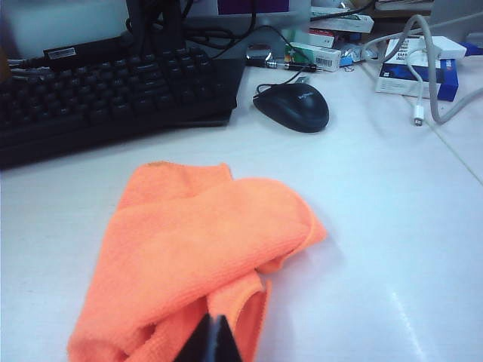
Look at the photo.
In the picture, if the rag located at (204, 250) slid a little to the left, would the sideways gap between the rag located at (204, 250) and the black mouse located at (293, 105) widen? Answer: yes
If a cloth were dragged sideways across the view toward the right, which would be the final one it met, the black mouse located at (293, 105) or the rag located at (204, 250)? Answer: the black mouse
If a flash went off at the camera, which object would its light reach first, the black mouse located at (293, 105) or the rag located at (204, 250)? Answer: the rag
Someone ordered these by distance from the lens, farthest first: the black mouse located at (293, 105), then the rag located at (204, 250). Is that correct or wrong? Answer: correct
